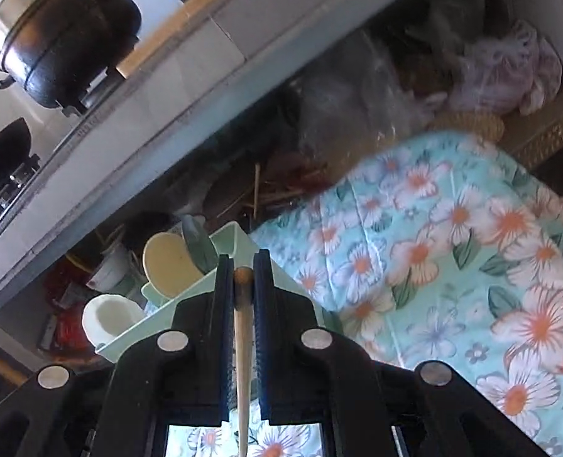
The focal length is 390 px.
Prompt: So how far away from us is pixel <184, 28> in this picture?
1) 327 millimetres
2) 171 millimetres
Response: 1) 327 millimetres

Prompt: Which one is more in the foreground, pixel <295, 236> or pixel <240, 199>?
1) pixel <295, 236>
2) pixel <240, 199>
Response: 1) pixel <295, 236>

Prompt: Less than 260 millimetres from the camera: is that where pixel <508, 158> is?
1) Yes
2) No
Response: 2) No

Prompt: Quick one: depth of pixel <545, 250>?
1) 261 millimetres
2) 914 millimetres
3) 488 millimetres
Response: 1) 261 millimetres

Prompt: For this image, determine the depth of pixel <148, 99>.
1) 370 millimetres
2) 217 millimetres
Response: 1) 370 millimetres

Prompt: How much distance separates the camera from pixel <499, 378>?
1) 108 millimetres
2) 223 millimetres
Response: 2) 223 millimetres

